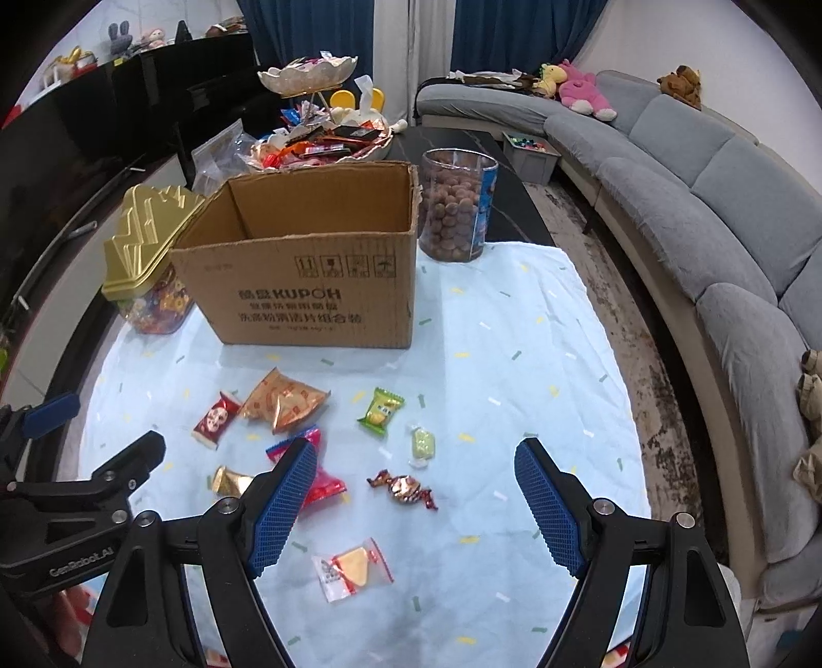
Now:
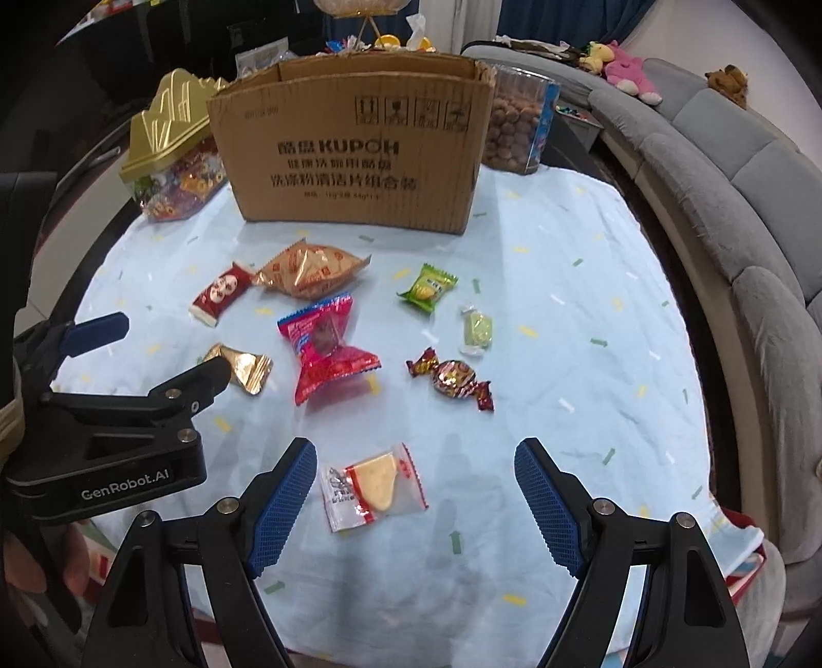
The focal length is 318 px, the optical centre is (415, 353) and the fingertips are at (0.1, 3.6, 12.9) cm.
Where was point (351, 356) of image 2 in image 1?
[324, 483]
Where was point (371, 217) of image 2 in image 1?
[328, 342]
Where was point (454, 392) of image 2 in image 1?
[405, 499]
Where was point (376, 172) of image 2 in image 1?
[326, 311]
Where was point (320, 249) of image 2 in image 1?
[290, 391]
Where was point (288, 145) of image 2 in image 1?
[247, 292]
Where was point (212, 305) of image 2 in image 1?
[210, 433]
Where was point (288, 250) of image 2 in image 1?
[265, 383]
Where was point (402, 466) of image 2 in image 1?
[371, 555]
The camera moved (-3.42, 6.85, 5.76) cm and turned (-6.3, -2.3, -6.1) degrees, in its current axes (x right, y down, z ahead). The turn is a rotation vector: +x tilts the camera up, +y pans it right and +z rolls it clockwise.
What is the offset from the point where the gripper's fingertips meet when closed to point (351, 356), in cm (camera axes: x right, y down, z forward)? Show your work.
Match in image 1: (324, 483)
Lens distortion: too large to triangulate
Depth by eye ≈ 18.6 cm
Right of the camera = (x − centre x) × depth / focal length = (351 − 415) × 18.6 / 318 = -3.7 cm
Down from the camera = (y − centre y) × depth / focal length = (356 − 353) × 18.6 / 318 = 0.2 cm
Offset = (right, down, depth) − fingertips = (-3.7, 0.2, 18.6) − (0.1, 3.6, 12.9) = (-3.8, -3.4, 5.7) cm
Is that point where the fingertips would close? no
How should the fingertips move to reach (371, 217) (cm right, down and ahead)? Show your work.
Match in image 1: (328, 342)
Lens distortion: too large to triangulate
Depth by eye ≈ 27.1 cm
Right of the camera ≈ -4.1 cm
Down from the camera ≈ -12.5 cm
Offset = (right, down, depth) − fingertips = (-4.1, -12.5, 27.1) − (0.1, 3.6, 12.9) = (-4.2, -16.1, 14.2) cm
Is that point where the fingertips would close? no
